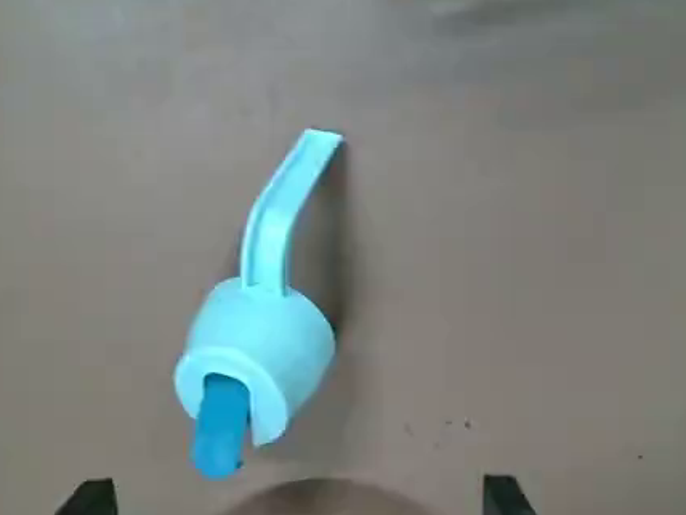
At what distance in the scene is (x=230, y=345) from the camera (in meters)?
0.255

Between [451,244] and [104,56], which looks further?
[104,56]

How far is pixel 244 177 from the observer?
33.2cm

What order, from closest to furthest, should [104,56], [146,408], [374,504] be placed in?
1. [374,504]
2. [146,408]
3. [104,56]

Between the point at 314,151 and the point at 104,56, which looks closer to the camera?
the point at 314,151

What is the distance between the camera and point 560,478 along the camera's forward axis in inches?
11.64

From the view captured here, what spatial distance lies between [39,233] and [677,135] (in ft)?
1.112

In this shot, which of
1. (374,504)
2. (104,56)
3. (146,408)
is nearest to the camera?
(374,504)

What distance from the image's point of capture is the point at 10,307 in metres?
0.343

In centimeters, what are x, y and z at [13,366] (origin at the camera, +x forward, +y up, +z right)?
(34.0, -6.1, -18.3)

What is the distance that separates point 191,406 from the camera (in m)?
0.272

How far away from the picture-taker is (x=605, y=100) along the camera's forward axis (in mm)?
309

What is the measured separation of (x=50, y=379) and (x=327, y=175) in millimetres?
188

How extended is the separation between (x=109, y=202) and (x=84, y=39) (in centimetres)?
9.6

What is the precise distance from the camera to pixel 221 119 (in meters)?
0.336

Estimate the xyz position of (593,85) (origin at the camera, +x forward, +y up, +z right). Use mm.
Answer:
(311, 86, 125)

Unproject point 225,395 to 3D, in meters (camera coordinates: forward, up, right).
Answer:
(0.258, -0.058, -0.049)

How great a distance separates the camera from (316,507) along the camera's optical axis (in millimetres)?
310

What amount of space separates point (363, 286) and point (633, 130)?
154 mm

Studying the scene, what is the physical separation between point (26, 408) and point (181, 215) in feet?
0.449

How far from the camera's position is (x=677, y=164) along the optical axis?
0.302 m

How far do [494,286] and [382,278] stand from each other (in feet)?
0.183

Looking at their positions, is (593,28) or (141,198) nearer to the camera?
(593,28)
